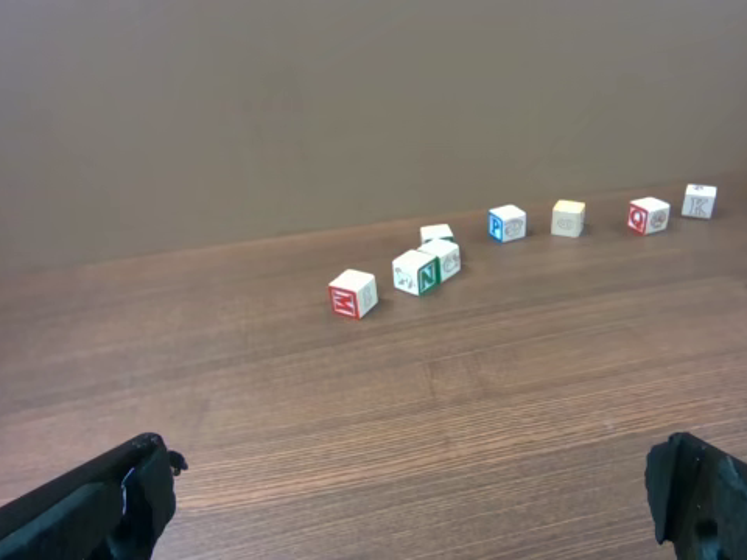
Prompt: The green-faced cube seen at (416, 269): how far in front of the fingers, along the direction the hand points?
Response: 345 millimeters

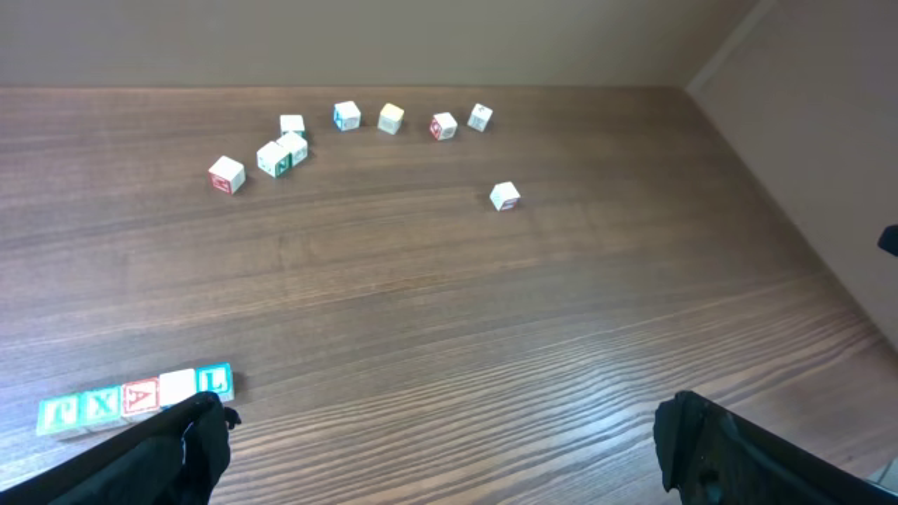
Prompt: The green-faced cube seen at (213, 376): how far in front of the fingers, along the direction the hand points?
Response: 272 millimeters

